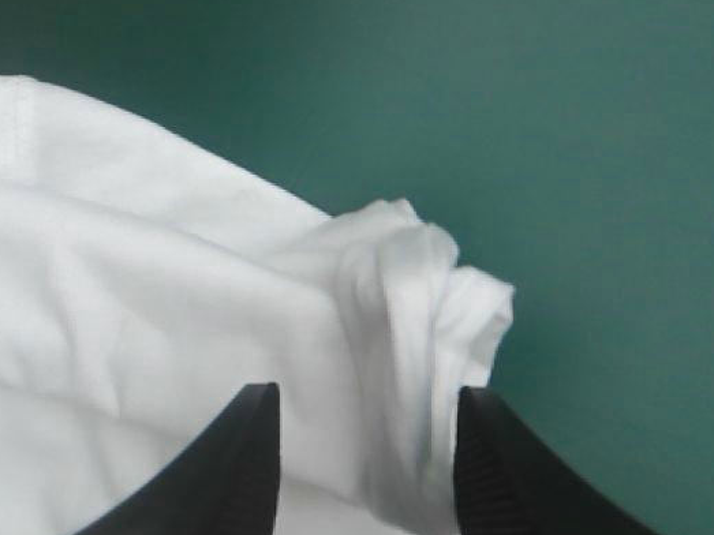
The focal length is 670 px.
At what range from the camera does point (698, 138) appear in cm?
18.6

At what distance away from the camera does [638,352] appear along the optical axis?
19.1 centimetres

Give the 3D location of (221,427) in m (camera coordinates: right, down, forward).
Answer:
(-0.020, 0.024, 0.100)

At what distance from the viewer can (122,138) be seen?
188mm

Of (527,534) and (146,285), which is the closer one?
(527,534)

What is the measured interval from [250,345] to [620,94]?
12.1cm

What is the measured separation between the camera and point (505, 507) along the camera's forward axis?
8.9cm

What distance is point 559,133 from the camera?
18.9cm

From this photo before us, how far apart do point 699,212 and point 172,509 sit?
0.538ft

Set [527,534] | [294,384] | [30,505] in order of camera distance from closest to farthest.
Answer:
[527,534] < [294,384] < [30,505]

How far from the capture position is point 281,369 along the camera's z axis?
6.40 inches

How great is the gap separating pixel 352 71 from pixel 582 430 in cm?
12.2

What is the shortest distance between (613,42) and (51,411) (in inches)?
7.28

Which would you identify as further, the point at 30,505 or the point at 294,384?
the point at 30,505

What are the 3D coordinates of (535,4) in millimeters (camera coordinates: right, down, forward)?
(50, -73, 187)

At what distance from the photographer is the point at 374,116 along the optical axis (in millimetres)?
193

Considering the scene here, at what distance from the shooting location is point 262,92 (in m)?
0.20

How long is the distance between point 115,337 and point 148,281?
1.8cm

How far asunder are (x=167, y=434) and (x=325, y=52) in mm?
114

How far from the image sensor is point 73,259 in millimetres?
172

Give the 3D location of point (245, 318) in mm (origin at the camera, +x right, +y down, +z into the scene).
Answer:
(-27, 12, 165)

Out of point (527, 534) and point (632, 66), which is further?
point (632, 66)

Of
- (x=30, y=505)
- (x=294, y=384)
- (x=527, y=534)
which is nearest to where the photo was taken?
(x=527, y=534)
